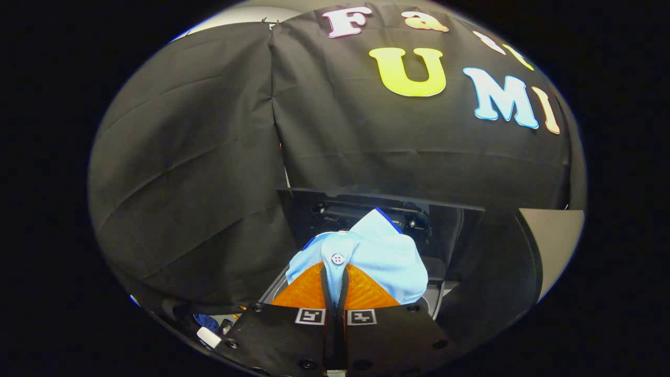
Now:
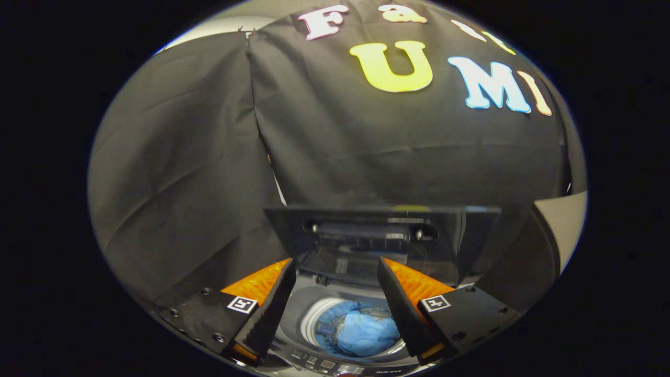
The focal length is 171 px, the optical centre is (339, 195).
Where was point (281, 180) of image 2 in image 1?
[289, 169]
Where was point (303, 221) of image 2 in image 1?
[312, 204]
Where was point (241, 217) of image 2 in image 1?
[247, 200]
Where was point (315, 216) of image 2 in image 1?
[325, 200]
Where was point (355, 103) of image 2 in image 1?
[369, 103]
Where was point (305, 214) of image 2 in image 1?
[316, 197]
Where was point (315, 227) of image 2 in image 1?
[322, 210]
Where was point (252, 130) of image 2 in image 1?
[267, 118]
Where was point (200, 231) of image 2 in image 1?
[205, 210]
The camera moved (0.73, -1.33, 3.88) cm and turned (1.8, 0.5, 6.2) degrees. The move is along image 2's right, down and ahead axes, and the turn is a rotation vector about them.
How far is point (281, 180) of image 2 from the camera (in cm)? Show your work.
Match in image 1: (289, 169)
Lens distortion: small
Without the rotation = (289, 169) rotated by (-1.8, -0.5, -6.2) degrees = (285, 180)
Parallax in x = 285 - 281 = 4 px, too small to triangulate
Depth ≈ 74.8 cm
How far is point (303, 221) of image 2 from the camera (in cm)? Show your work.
Match in image 1: (312, 204)
Lens distortion: small
Without the rotation = (312, 204) rotated by (-1.8, -0.5, -6.2) degrees = (312, 212)
Parallax in x = 312 - 303 = 9 px, too small to triangulate
Depth ≈ 25.9 cm
